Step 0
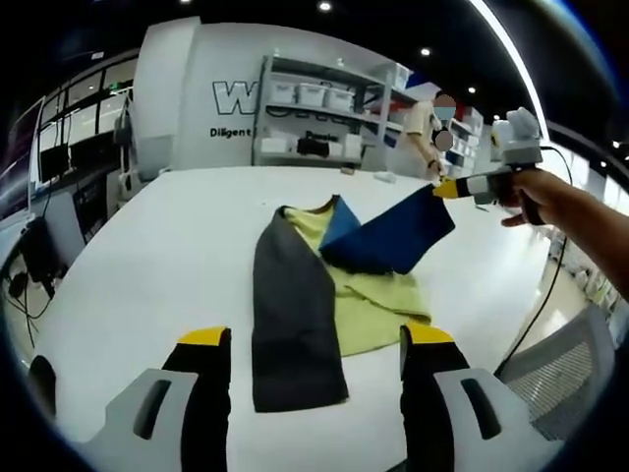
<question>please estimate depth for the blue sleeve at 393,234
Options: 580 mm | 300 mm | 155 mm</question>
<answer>300 mm</answer>
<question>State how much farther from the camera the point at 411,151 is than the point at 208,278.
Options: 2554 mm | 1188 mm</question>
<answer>1188 mm</answer>
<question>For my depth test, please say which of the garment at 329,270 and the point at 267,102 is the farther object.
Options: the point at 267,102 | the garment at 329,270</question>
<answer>the point at 267,102</answer>
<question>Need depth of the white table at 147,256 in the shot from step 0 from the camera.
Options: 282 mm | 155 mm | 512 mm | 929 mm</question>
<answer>282 mm</answer>
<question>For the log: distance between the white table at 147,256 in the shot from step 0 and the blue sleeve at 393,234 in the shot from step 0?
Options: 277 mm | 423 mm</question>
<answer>423 mm</answer>
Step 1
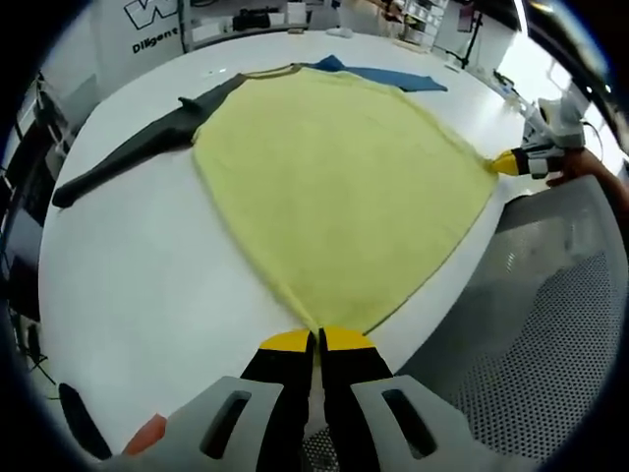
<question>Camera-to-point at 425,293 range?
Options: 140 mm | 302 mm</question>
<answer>140 mm</answer>
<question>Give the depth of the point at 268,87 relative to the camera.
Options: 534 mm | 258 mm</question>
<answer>258 mm</answer>
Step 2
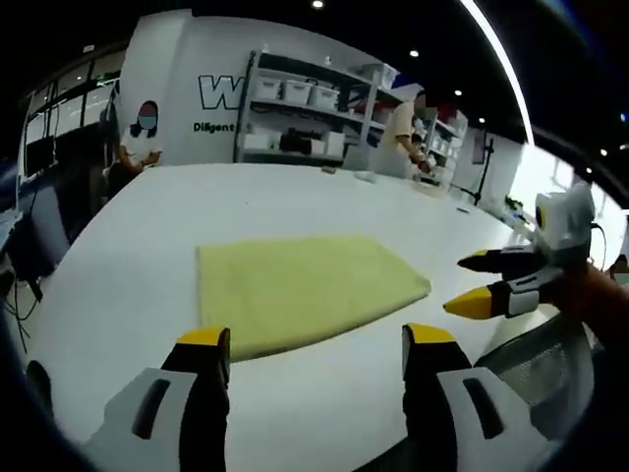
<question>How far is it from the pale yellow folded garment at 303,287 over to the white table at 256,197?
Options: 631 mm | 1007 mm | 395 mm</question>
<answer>395 mm</answer>
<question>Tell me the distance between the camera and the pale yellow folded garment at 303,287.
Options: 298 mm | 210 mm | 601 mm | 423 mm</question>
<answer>298 mm</answer>
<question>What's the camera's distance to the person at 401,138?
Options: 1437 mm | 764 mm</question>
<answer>1437 mm</answer>
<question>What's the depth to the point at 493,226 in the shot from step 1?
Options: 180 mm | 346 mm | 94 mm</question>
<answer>180 mm</answer>
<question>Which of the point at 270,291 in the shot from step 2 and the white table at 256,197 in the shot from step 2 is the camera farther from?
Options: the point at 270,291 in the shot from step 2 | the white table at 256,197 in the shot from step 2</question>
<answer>the white table at 256,197 in the shot from step 2</answer>
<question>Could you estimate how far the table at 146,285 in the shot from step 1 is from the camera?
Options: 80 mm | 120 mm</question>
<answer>120 mm</answer>
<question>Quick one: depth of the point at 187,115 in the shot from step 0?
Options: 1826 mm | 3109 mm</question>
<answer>1826 mm</answer>
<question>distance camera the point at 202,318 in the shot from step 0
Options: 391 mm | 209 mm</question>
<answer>209 mm</answer>
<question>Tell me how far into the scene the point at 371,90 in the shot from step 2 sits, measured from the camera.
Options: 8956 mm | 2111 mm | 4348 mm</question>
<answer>2111 mm</answer>
